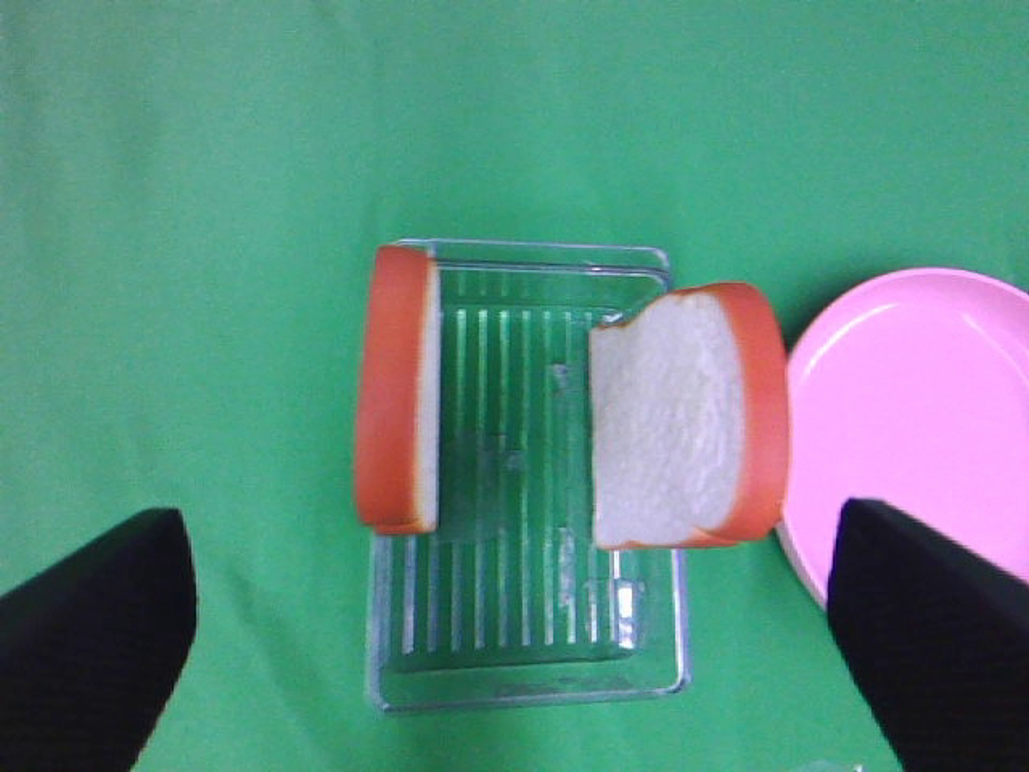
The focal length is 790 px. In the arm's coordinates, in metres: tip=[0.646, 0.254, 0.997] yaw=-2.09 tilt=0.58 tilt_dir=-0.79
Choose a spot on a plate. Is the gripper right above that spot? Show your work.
Plate: at (909, 373)
Going straight down, the gripper lands at: (420, 526)
Gap right in the image: about 0.268 m
Gap up in the image: about 0.081 m
Image right, in the arm's axes = (cos(yaw), sin(yaw)) = (cos(-2.09), sin(-2.09)) = (-0.496, -0.868)
Image up, in the arm's axes = (-sin(yaw), cos(yaw)) = (0.868, -0.496)
Move = gap right * image right + gap up * image up = 0.268 * (-0.496, -0.868) + 0.081 * (0.868, -0.496) = (-0.063, -0.273) m
Goal = tip + move = (0.646, 0.254) + (-0.063, -0.273) = (0.583, -0.019) m
Distance to move = sqrt((-0.063)^2 + (-0.273)^2) = 0.280 m
Lined up (within 0.02 m)? 0.280 >= 0.02, so no
